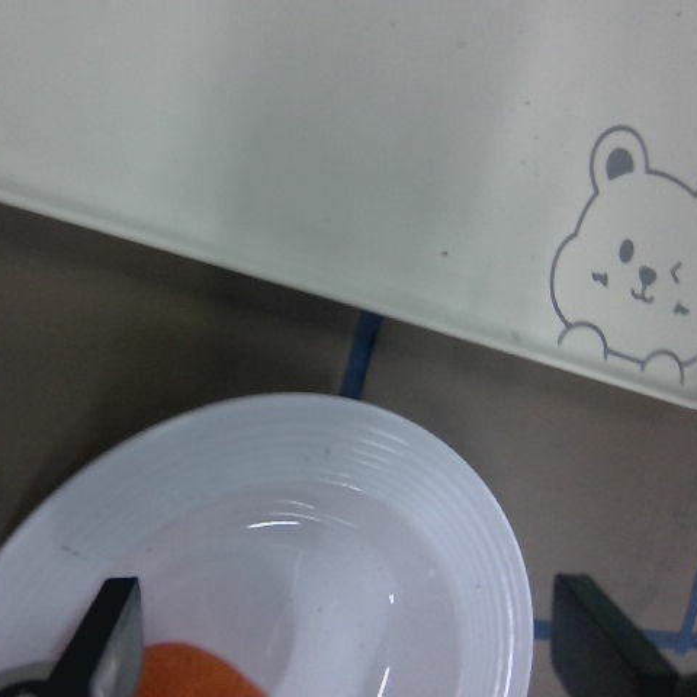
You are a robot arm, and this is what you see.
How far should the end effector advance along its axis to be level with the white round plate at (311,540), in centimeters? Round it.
9 cm.
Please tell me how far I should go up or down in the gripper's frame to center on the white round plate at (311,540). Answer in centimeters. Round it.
2 cm down.
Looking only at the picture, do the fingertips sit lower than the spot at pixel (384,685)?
No.
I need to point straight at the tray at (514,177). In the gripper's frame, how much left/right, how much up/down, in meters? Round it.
0.08 m right, 0.12 m up.
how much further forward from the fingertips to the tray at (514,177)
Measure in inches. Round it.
5 in.
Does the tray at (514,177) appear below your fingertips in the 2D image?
No.
